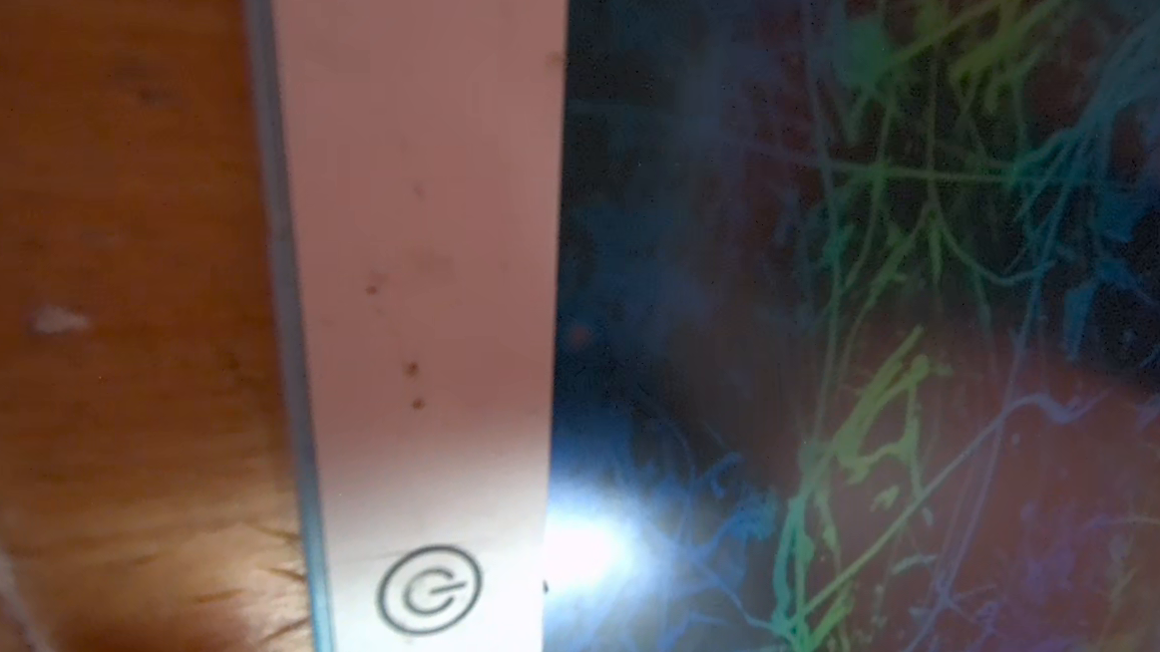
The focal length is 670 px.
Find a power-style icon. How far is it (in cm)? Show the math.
Pixel: (434, 580)
Edges: (393, 626), (466, 553)
Apparent size = sqrt((466 - 393)^2 + (626 - 553)^2) = 103 px
True size: about 1.3 cm
Depth = focal length * true size / apparent size = 670 * 1.3 / 103 = 8.5 cm
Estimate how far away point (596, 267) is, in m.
0.08
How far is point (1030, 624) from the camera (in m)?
0.17
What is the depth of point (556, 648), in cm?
10.2
